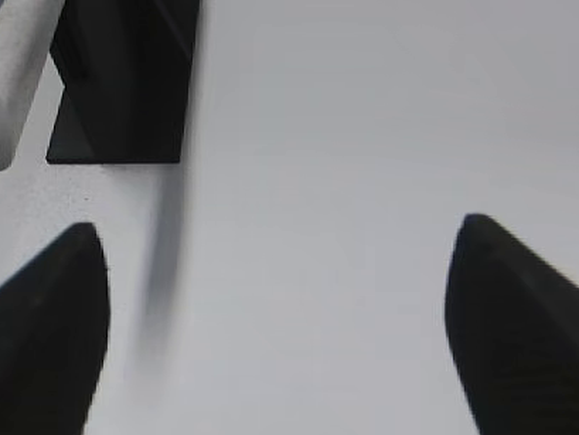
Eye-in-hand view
For alignment with the handle, is a rightward move of the end effector required?
Answer:
No
How far to the side of the end effector does the stand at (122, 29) lie? Answer in millimetres.
Answer:
Left 83 millimetres
The stand is how far from the camera? Answer in millimetres.
Answer:
387 millimetres
